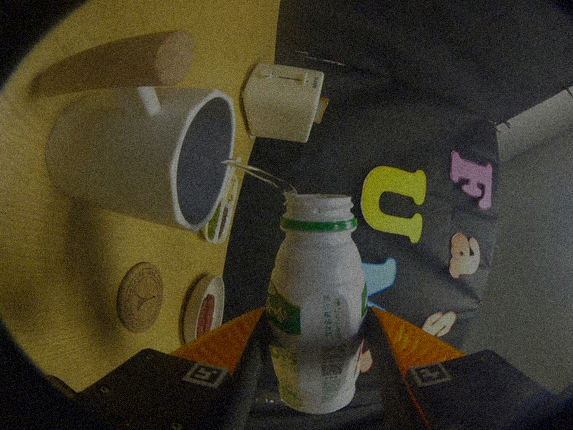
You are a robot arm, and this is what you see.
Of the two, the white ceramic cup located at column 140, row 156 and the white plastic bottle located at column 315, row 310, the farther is the white plastic bottle.
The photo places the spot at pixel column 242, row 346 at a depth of 10 cm.
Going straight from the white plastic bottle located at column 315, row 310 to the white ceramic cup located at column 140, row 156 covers 11 cm.
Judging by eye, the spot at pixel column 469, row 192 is 84 cm from the camera.
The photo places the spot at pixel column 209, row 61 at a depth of 24 cm.
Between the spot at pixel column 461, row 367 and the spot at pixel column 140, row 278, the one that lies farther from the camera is the spot at pixel column 140, row 278.
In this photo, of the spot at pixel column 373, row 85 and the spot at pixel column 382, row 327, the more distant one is the spot at pixel column 373, row 85.
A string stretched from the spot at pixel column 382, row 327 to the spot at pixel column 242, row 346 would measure 7 cm.
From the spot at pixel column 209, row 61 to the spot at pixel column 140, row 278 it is 30 cm.
